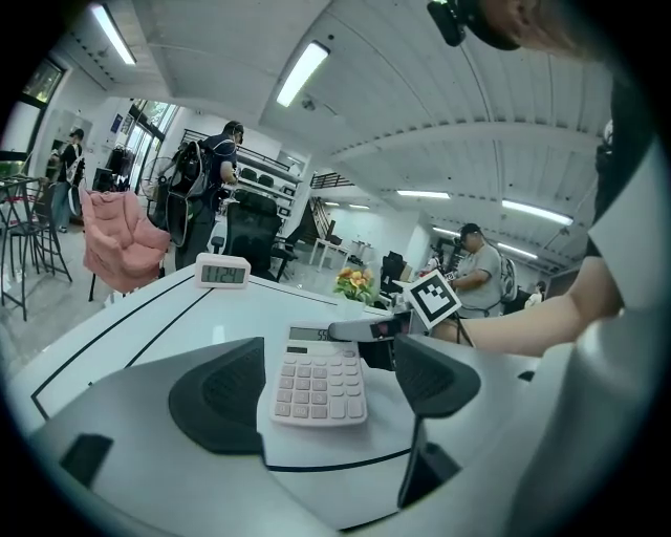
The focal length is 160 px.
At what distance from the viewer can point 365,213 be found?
481.9 centimetres

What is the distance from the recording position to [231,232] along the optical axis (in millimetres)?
1214

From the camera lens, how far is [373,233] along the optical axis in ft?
15.489

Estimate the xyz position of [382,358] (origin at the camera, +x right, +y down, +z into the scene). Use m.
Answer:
(0.072, 0.140, 0.211)

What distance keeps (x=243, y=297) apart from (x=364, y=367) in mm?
331

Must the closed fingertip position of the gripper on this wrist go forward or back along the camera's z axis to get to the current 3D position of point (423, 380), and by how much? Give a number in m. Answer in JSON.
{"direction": "back", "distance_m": 0.052}

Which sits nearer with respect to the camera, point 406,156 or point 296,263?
point 406,156

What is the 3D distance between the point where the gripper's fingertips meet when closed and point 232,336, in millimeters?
247

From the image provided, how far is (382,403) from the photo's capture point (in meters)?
0.206

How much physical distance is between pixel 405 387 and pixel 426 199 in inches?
192.79

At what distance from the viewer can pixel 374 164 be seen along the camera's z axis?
125.52 inches

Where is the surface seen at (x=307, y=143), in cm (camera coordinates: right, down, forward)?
(-60.5, -278.6, 307.3)

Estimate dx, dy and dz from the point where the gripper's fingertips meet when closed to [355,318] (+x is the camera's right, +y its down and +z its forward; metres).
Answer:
(0.057, 0.106, 0.346)

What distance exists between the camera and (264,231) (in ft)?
4.611

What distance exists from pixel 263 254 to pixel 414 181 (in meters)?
3.724

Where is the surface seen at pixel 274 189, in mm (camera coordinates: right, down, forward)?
(-1207, -1522, 2898)

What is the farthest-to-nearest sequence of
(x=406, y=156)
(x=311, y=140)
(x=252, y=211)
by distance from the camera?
(x=311, y=140), (x=406, y=156), (x=252, y=211)

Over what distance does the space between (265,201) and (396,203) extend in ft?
13.990

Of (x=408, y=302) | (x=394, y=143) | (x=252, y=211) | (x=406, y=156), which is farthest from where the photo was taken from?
(x=406, y=156)

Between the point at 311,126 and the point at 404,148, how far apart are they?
1771mm

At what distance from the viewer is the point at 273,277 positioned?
53.87 inches

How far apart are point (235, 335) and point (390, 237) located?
478.6cm

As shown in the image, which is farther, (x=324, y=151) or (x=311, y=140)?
(x=324, y=151)

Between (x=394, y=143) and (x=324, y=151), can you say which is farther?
(x=324, y=151)

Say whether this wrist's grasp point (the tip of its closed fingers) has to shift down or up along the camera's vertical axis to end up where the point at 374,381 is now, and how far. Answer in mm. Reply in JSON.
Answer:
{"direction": "down", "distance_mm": 164}

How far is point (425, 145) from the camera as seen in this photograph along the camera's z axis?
1.980 meters

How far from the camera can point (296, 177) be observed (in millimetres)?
3025
